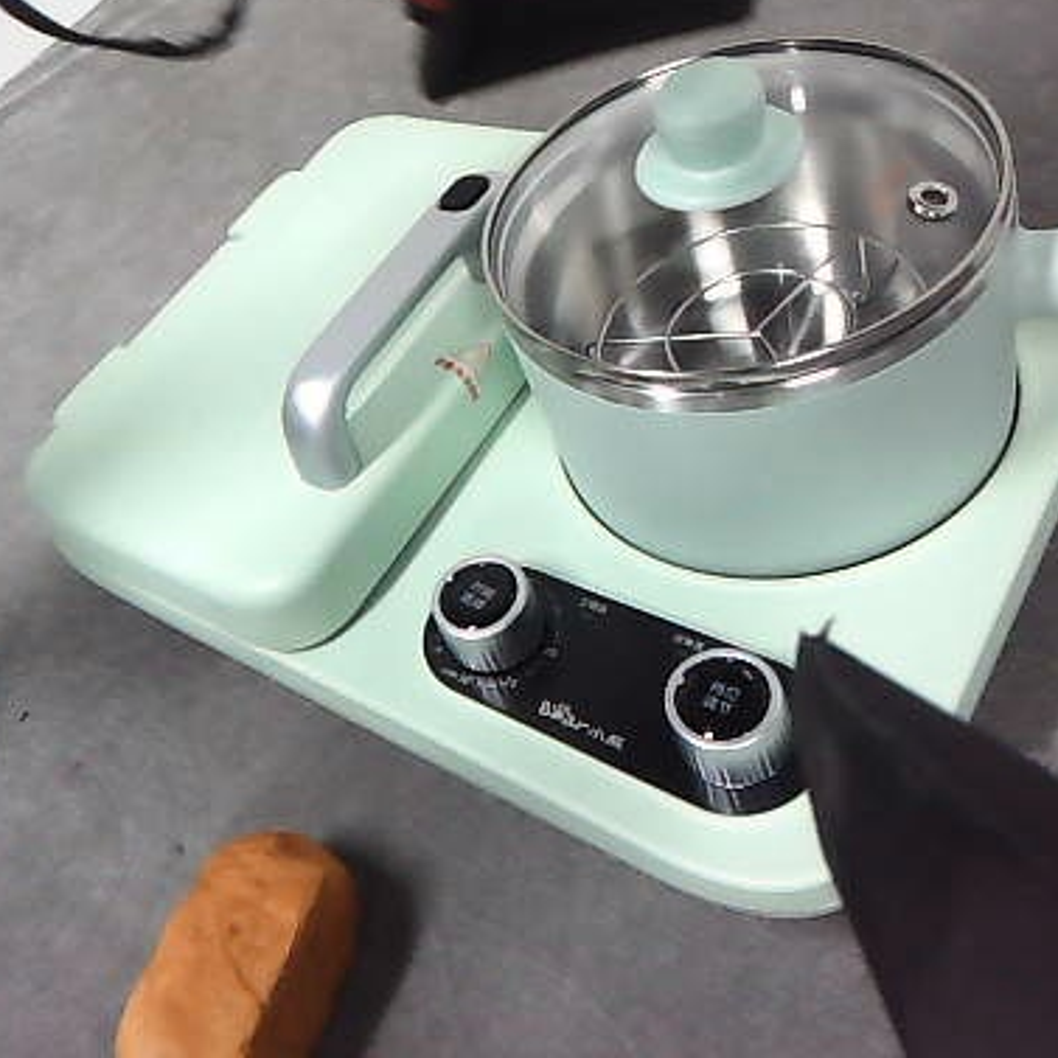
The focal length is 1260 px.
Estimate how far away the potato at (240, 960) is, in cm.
40.2
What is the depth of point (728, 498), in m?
0.373
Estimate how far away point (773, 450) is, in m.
0.355
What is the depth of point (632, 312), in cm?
39.2
